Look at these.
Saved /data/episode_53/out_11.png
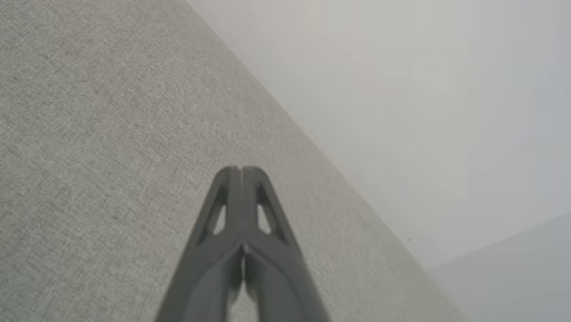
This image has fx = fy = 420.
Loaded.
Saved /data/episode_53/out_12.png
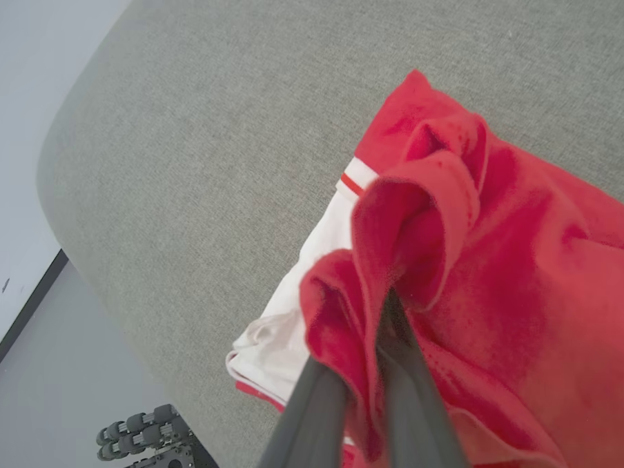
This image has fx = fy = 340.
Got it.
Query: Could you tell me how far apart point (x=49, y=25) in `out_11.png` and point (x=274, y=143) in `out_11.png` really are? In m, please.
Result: 0.227
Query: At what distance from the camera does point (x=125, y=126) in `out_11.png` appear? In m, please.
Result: 0.249
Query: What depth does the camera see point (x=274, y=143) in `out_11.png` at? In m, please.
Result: 0.407
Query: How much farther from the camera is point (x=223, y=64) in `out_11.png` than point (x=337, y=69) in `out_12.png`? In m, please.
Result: 0.198
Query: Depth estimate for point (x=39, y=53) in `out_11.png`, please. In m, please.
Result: 0.221
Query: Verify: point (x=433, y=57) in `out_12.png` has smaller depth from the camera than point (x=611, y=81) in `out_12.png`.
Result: no
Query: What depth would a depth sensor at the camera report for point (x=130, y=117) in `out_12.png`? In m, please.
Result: 0.313
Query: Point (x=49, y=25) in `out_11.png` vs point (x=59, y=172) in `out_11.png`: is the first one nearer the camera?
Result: no
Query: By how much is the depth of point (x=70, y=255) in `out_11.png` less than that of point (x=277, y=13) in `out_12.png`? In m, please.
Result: 0.071
